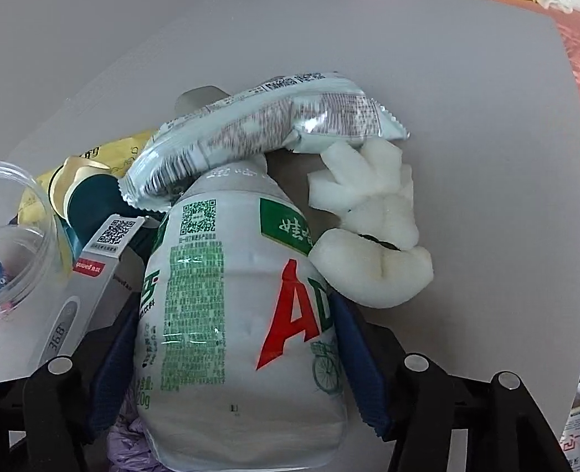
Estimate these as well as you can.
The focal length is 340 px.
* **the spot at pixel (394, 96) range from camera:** 7.7in.
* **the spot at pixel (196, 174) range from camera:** 5.4in.
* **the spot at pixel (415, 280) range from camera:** 4.1in.
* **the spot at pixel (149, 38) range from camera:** 14.9in.
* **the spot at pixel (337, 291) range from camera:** 4.3in.
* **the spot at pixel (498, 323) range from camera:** 4.4in.
